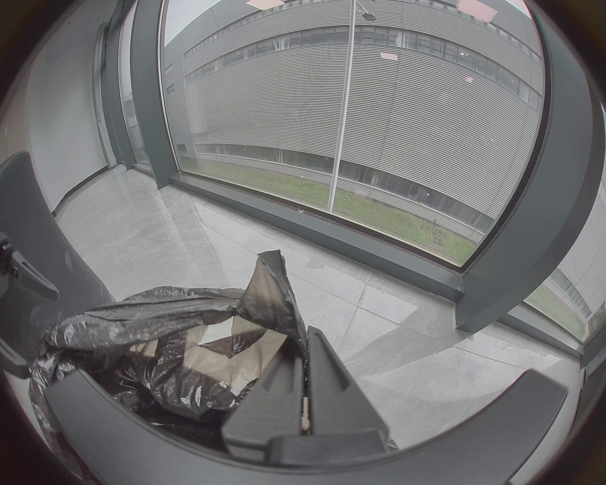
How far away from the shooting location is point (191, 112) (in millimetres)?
488

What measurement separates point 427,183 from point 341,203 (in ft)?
0.72

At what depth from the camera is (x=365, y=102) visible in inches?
10.25

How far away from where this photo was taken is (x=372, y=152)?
1.048 feet

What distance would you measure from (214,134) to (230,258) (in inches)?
19.45

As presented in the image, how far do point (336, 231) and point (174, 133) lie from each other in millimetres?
954

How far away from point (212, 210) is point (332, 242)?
0.45 meters

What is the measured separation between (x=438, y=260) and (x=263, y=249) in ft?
1.55

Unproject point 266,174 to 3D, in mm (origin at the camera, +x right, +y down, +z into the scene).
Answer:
(-118, -227, 503)

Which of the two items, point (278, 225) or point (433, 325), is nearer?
point (433, 325)

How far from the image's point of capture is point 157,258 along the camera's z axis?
1.273 feet

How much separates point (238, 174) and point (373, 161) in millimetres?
473

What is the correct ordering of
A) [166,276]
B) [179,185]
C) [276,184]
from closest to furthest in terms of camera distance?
[166,276] → [276,184] → [179,185]

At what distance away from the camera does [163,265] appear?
1.227ft

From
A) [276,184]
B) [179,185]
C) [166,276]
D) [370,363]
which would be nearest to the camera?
[370,363]

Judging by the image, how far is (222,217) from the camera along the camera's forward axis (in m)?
0.53

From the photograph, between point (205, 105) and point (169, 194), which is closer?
point (205, 105)

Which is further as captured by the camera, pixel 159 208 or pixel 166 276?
pixel 159 208

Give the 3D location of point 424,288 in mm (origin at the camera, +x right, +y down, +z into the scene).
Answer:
(301, 109, 338)

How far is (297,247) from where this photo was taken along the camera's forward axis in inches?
17.23

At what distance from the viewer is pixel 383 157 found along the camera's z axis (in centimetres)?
31.2

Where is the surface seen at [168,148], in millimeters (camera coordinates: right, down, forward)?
(-745, -530, 665)

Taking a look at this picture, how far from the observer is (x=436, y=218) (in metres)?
0.32
